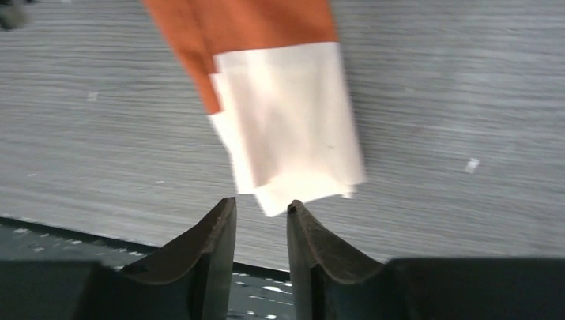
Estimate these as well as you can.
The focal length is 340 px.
Input: Say the depth of the spot at (94, 250).
Output: 27.7 cm.
Input: Say the depth of the spot at (363, 207).
Output: 21.0 cm.
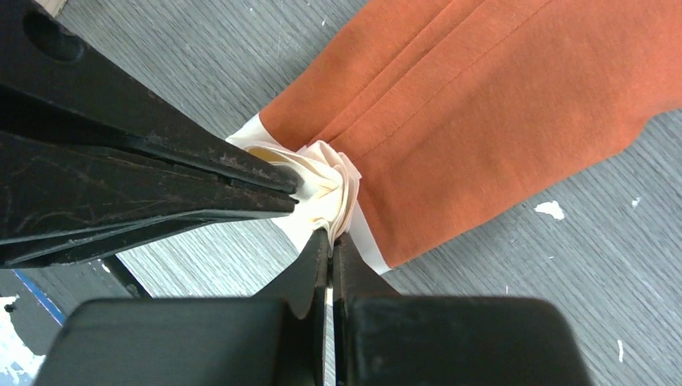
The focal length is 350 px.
Input: Say the depth of the spot at (367, 318).
Output: 3.3 cm.
Input: Say the depth of the spot at (554, 215).
Output: 13.4 cm.
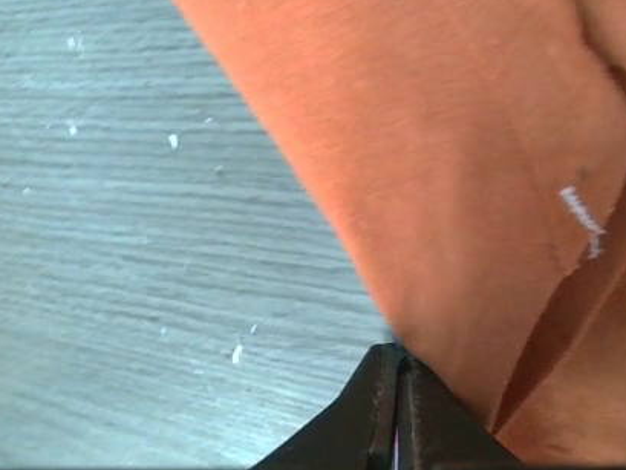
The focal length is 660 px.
Input: Say the depth of the spot at (152, 400).
Output: 21.0 cm.
Input: Say the depth of the spot at (68, 169).
Output: 19.0 cm.
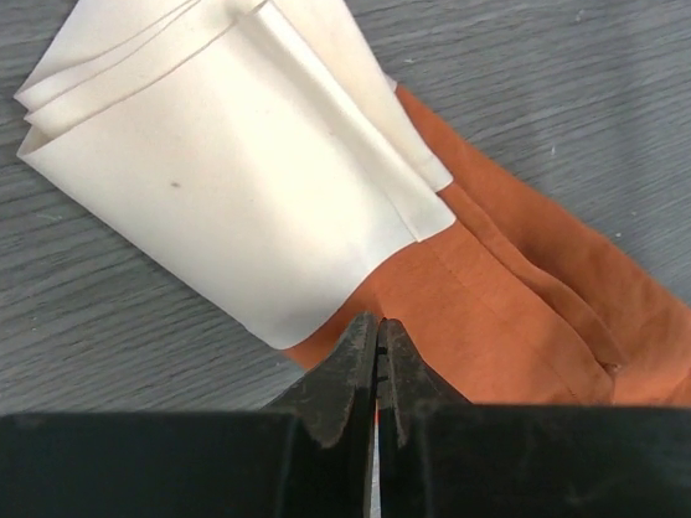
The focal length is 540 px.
Input: Say the depth of the spot at (612, 11).
Output: 18.8 cm.
Input: Say the depth of the spot at (314, 100).
Output: 13.9 cm.
